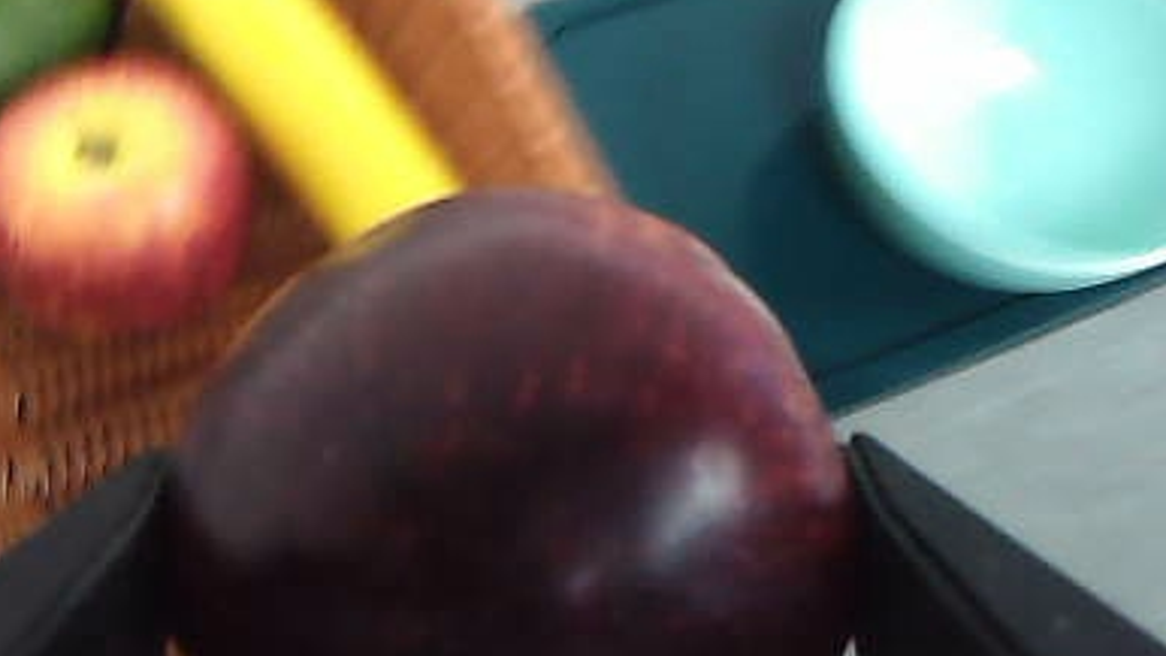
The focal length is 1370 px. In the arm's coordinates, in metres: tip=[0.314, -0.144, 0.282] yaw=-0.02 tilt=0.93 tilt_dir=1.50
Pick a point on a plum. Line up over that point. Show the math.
Plum: pixel (521, 530)
Going straight down, the gripper lands at: (525, 483)
Gap right in the picture ≈ -0.002 m
Gap up in the picture ≈ -0.012 m
Picture right, in the arm's axes = (cos(yaw), sin(yaw)) = (cos(-0.02), sin(-0.02)) = (1.000, -0.020)
Picture up, in the arm's axes = (-sin(yaw), cos(yaw)) = (0.020, 1.000)
Move = gap right × picture right + gap up × picture up = -0.002 × (1.000, -0.020) + (-0.012) × (0.020, 1.000) = (-0.002, -0.012) m
Target = tip + move = (0.314, -0.144) + (-0.002, -0.012) = (0.312, -0.156) m
Distance to move = √((-0.002)² + (-0.012)²) = 0.012 m
Lined up to begin with (within 0.02 m)? 0.012 < 0.02, so yes
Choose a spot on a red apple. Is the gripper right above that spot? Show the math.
Red apple: pixel (107, 191)
Going straight down, the gripper lands at: (525, 483)
Gap right in the picture ≈ -0.090 m
Gap up in the picture ≈ 0.132 m
Picture right, in the arm's axes = (cos(yaw), sin(yaw)) = (cos(-0.02), sin(-0.02)) = (1.000, -0.020)
Picture up, in the arm's axes = (-sin(yaw), cos(yaw)) = (0.020, 1.000)
Move = gap right × picture right + gap up × picture up = -0.090 × (1.000, -0.020) + 0.132 × (0.020, 1.000) = (-0.087, 0.134) m
Target = tip + move = (0.314, -0.144) + (-0.087, 0.134) = (0.227, -0.010) m
Distance to move = √((-0.087)² + 0.134²) = 0.160 m
Lined up (within 0.02 m)? 0.160 ≥ 0.02, so no
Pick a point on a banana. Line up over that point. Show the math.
Banana: pixel (237, 4)
Going straight down, the gripper lands at: (525, 483)
Gap right in the picture ≈ -0.067 m
Gap up in the picture ≈ 0.201 m
Picture right, in the arm's axes = (cos(yaw), sin(yaw)) = (cos(-0.02), sin(-0.02)) = (1.000, -0.020)
Picture up, in the arm's axes = (-sin(yaw), cos(yaw)) = (0.020, 1.000)
Move = gap right × picture right + gap up × picture up = -0.067 × (1.000, -0.020) + 0.201 × (0.020, 1.000) = (-0.063, 0.202) m
Target = tip + move = (0.314, -0.144) + (-0.063, 0.202) = (0.251, 0.058) m
Distance to move = √((-0.063)² + 0.202²) = 0.212 m
Lined up to begin with (within 0.02 m)? 0.212 ≥ 0.02, so no
